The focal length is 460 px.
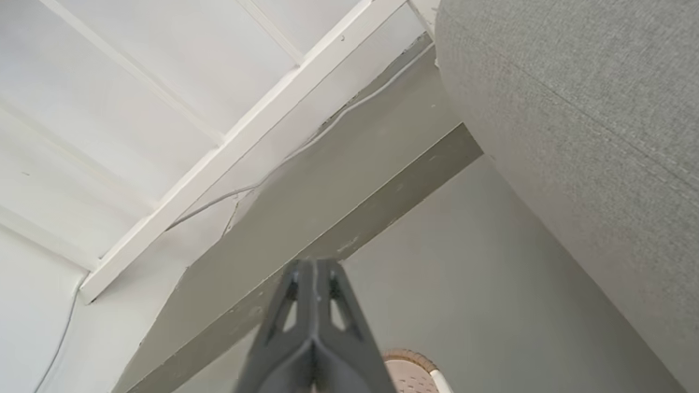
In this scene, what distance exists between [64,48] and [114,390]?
737 millimetres

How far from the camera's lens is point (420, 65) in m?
0.908

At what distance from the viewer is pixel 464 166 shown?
2.494ft

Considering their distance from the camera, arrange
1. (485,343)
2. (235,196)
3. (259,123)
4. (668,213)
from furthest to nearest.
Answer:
(235,196), (259,123), (485,343), (668,213)

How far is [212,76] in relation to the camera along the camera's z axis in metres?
0.990

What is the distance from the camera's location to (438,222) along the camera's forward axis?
0.723 metres

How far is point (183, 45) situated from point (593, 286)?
0.851 metres

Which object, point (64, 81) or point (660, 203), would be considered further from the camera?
point (64, 81)

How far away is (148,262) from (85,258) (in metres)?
0.154

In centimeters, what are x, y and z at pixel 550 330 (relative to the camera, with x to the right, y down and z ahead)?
(22.3, 15.0, 51.7)

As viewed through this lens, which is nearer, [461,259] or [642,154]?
[642,154]

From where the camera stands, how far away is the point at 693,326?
8.31 inches

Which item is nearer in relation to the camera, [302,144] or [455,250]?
[455,250]

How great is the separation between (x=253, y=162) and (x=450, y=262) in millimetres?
566

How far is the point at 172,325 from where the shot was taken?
0.939 metres

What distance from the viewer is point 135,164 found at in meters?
1.029

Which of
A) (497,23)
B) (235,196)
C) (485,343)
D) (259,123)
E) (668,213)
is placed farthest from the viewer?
(235,196)

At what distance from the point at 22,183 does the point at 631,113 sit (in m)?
0.987

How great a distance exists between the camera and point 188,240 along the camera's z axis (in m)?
1.069

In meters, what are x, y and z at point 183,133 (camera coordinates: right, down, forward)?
(-0.381, -0.145, 1.035)

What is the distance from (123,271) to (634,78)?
39.27 inches

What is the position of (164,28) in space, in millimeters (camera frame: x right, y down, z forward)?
(-375, -342, 916)

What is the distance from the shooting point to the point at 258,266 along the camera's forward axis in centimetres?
85.7
